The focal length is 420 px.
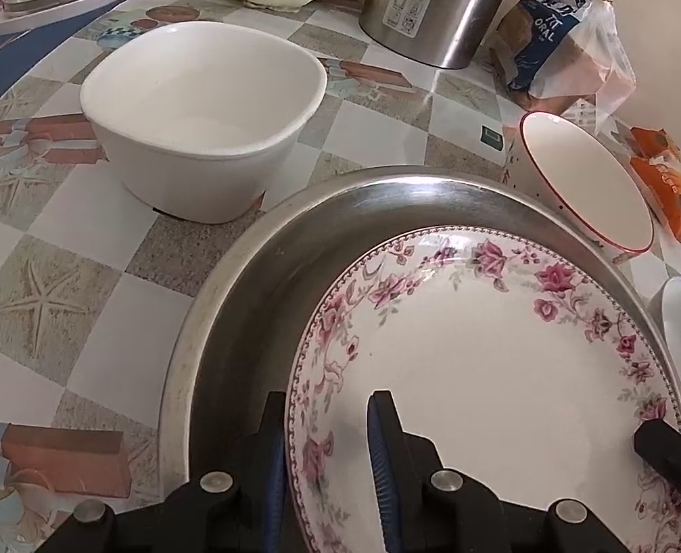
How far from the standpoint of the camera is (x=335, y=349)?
0.454 feet

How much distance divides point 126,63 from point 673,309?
0.370m

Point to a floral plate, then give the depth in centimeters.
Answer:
(503, 374), 16.5 centimeters

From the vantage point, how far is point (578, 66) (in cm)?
29.7

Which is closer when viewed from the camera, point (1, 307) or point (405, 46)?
point (1, 307)

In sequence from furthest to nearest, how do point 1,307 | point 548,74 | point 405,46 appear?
1. point 405,46
2. point 548,74
3. point 1,307

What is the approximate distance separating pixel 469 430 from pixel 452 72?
1.140 feet

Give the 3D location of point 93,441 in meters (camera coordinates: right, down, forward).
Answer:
(-0.099, 0.066, 0.136)

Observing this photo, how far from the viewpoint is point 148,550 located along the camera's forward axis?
0.060m

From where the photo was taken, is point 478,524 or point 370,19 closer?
point 478,524

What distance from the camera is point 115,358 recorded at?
0.156 m

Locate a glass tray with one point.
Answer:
(36, 11)

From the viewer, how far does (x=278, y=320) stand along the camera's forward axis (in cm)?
12.9

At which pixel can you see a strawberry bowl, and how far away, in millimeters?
[585, 185], 267 millimeters

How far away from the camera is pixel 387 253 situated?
0.504 ft

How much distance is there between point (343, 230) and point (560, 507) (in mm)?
117

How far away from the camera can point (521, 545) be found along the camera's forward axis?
0.062 metres

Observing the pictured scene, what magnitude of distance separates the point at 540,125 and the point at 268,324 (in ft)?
0.757

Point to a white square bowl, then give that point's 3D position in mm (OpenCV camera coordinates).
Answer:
(206,115), at (-84, -103, 241)

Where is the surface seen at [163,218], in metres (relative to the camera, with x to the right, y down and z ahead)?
(-0.090, -0.030, 0.198)

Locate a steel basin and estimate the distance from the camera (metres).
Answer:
(225, 346), 0.114 metres

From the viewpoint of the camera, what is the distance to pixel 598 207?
25.9cm
